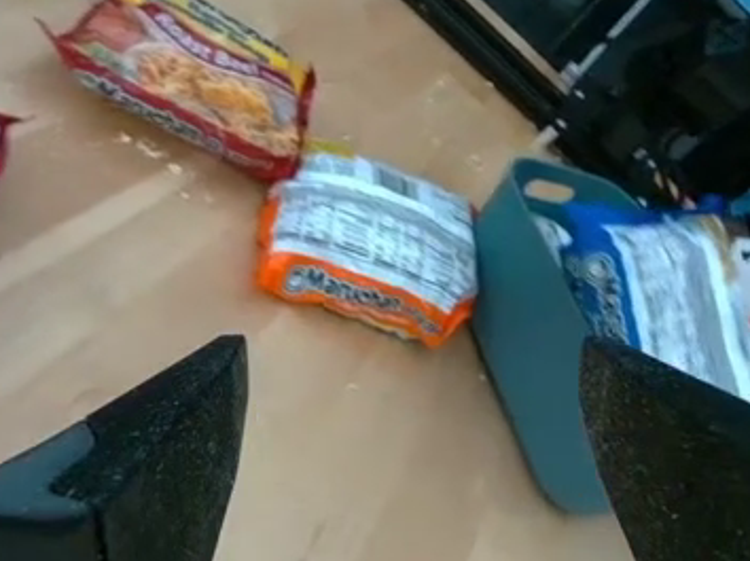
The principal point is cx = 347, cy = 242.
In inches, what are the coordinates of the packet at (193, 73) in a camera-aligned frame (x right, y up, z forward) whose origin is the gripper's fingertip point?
-3.6, 4.2, 9.8

